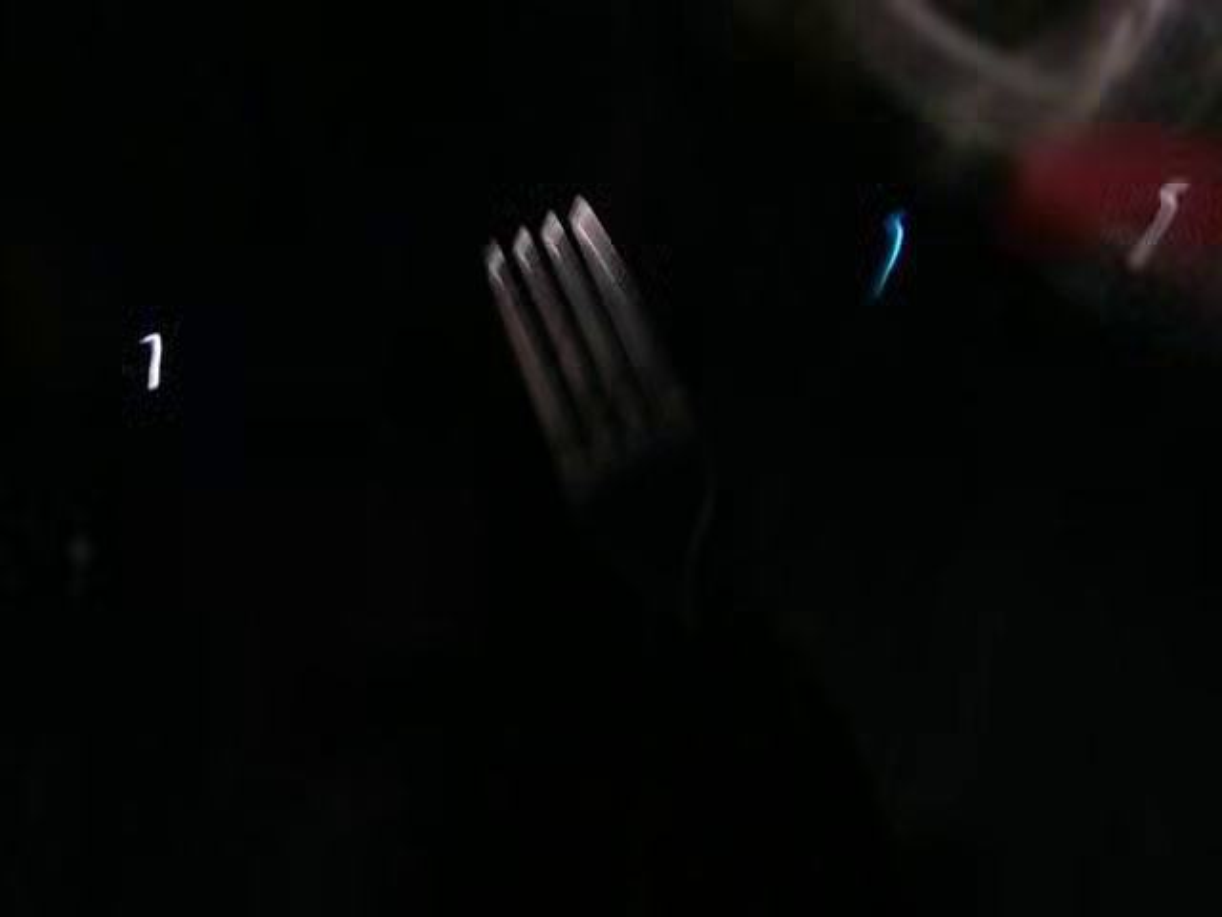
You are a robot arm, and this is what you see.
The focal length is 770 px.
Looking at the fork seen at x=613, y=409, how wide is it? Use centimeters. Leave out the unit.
2.2

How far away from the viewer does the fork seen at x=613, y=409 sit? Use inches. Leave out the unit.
4.5

